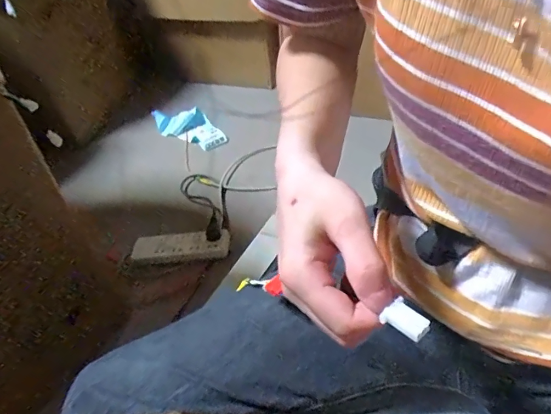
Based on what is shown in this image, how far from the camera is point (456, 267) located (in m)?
0.330

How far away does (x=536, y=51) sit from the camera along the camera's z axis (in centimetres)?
19.7

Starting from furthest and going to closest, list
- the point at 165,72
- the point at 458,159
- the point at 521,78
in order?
the point at 165,72
the point at 458,159
the point at 521,78

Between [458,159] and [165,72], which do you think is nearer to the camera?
[458,159]

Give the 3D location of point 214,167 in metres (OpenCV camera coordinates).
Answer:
(-0.187, -0.120, 1.318)

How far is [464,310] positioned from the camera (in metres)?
0.330

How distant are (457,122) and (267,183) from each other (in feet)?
3.376

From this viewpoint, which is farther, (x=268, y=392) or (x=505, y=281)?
(x=268, y=392)

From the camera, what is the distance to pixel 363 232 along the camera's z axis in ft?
0.671

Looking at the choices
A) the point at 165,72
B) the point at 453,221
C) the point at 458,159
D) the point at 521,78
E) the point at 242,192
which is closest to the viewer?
the point at 521,78

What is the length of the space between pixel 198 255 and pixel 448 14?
33.29 inches

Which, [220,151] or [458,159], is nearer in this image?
[458,159]

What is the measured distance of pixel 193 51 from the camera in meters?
1.626

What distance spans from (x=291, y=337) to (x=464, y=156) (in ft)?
0.773

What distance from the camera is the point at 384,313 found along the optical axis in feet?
0.655

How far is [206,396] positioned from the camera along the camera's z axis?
37.7 cm

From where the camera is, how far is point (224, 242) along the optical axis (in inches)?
40.27

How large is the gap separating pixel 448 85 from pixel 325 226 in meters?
0.101

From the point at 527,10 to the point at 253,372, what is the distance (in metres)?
0.337

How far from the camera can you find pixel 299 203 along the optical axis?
0.226 meters

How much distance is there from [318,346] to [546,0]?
1.044ft

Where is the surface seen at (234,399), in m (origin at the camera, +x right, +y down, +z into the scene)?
(-0.037, 0.172, 0.379)

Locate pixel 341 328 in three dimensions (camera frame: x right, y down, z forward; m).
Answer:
(0.031, 0.058, 0.203)
